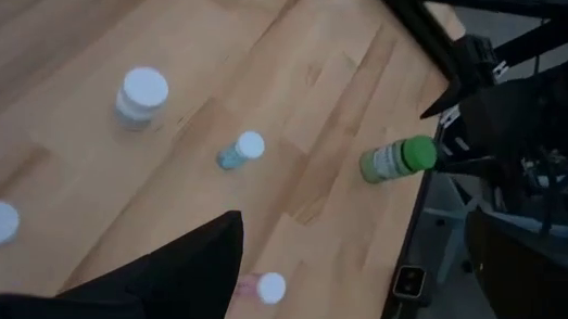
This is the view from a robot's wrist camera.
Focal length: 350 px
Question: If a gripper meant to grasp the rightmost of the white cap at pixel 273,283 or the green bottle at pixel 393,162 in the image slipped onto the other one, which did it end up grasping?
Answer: The white cap.

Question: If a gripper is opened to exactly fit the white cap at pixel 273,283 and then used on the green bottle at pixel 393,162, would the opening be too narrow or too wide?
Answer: Too narrow.

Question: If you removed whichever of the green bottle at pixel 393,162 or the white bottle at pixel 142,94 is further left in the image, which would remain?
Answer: The green bottle.

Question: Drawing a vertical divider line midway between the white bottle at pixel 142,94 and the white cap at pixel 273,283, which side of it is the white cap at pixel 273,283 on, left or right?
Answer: Right.

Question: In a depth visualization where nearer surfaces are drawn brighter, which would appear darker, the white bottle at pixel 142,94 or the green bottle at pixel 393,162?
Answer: The green bottle.

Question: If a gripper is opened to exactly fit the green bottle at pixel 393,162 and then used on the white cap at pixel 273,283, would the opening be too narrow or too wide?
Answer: Too wide.

